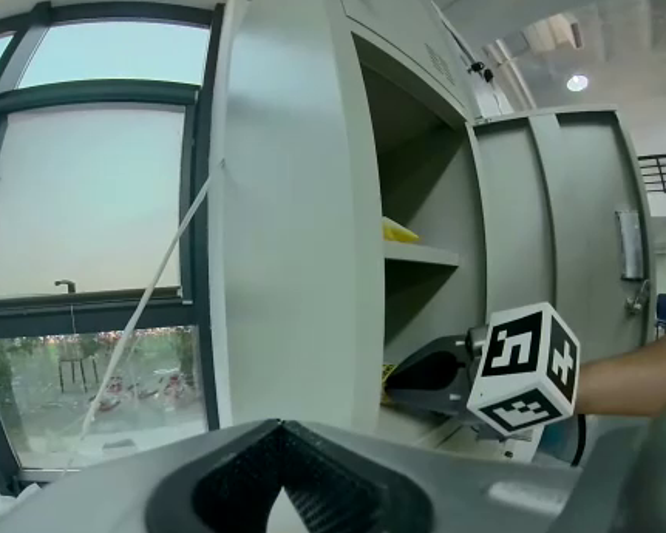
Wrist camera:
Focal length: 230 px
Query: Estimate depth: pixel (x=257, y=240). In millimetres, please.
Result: About 304 mm
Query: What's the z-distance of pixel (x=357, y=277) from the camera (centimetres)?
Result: About 15.7 cm
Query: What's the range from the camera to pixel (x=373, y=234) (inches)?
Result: About 6.7 in
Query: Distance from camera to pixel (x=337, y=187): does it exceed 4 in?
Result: Yes
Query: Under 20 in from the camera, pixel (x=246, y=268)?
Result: Yes
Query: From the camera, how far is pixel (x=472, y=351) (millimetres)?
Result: About 213 mm
